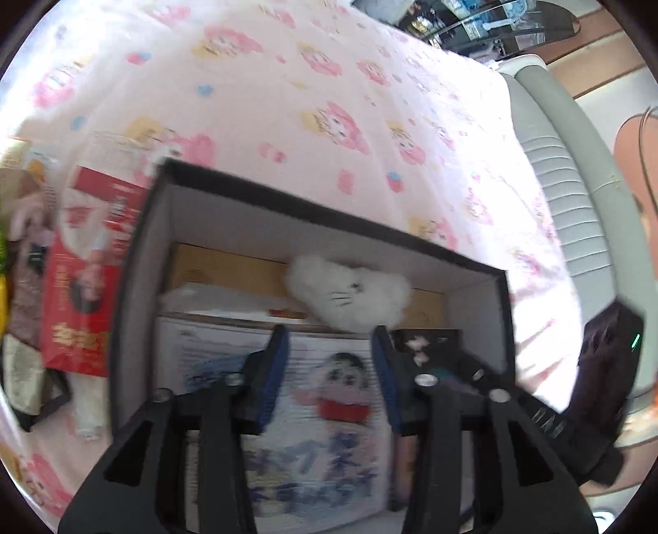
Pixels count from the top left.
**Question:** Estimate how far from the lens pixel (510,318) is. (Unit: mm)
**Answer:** That's 200 mm.

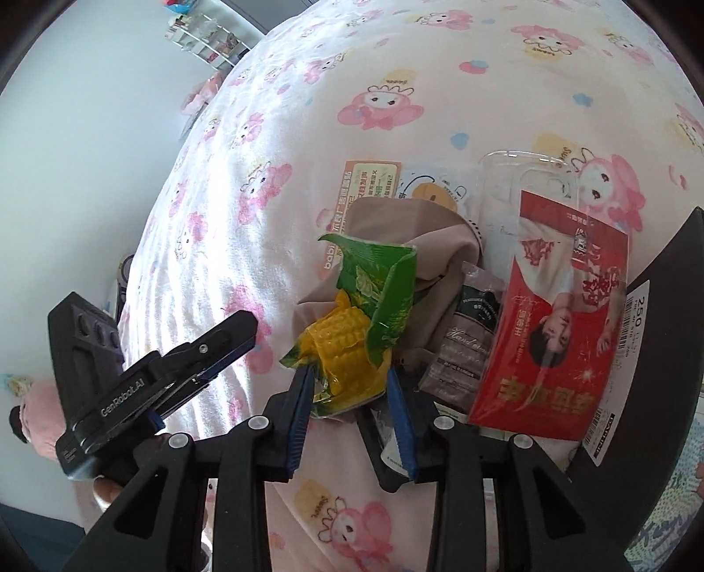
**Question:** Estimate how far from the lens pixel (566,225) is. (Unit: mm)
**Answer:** That's 115 mm.

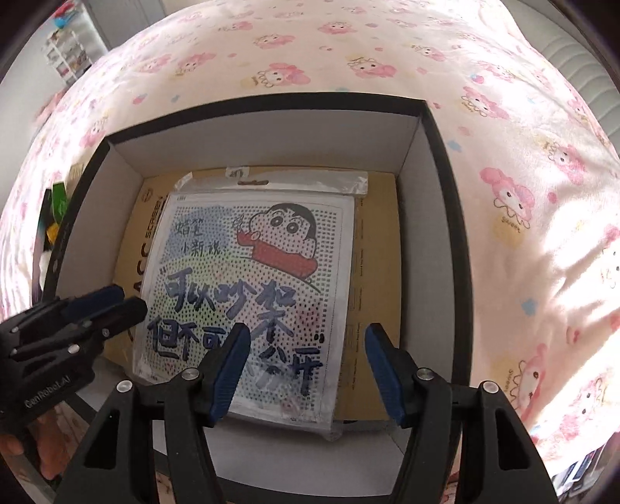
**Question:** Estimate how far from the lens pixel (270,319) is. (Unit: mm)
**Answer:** That's 151 mm.

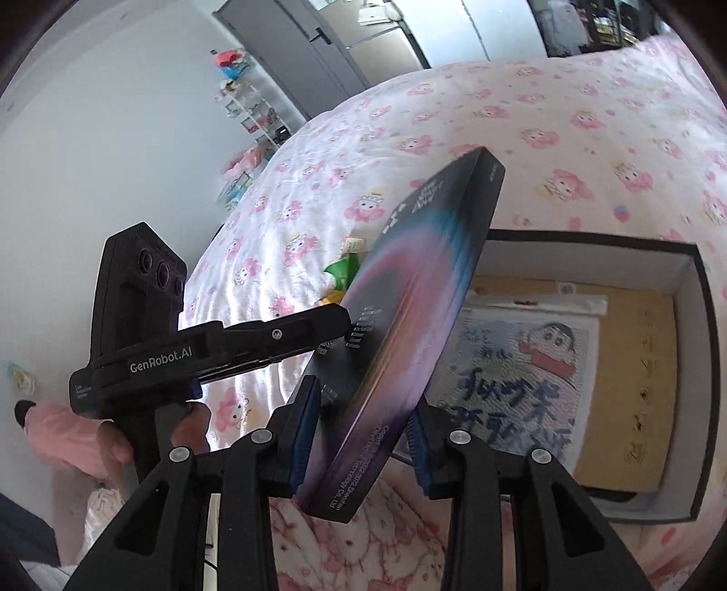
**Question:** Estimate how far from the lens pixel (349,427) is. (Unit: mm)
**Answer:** That's 92 mm.

